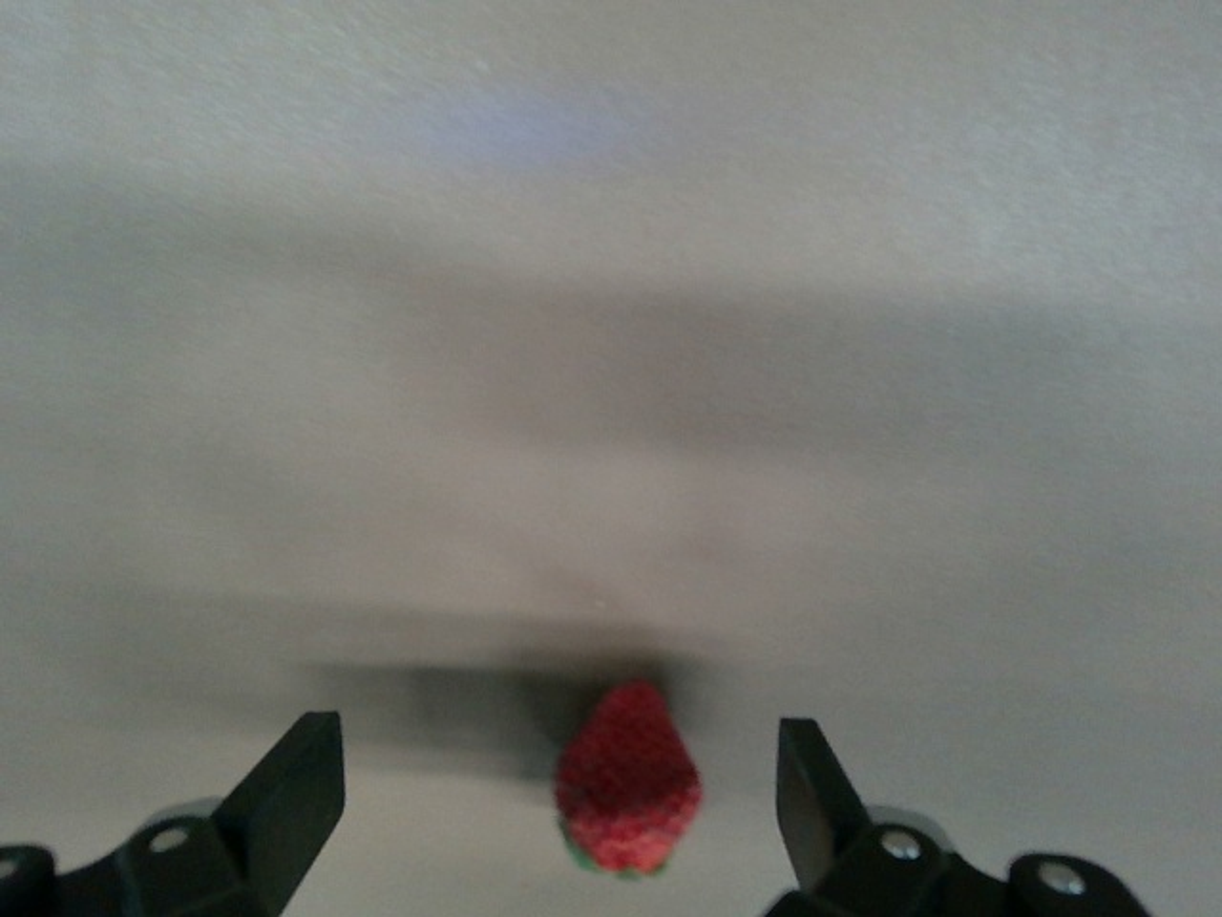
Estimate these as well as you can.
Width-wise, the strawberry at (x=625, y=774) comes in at 2.8 centimeters.
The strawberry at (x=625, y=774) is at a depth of 14.9 centimeters.
